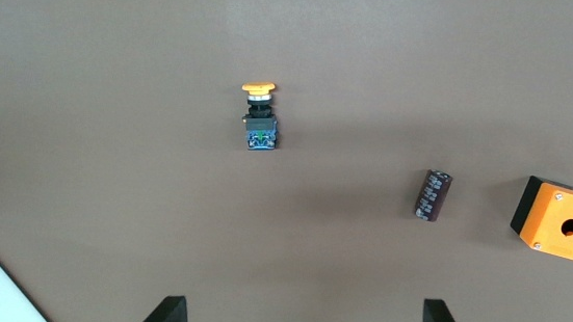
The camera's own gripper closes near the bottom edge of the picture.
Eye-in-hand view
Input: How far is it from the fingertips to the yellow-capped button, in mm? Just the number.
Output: 349
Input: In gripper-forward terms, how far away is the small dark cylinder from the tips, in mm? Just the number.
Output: 338
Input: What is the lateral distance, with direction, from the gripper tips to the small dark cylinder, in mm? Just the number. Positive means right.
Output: 137
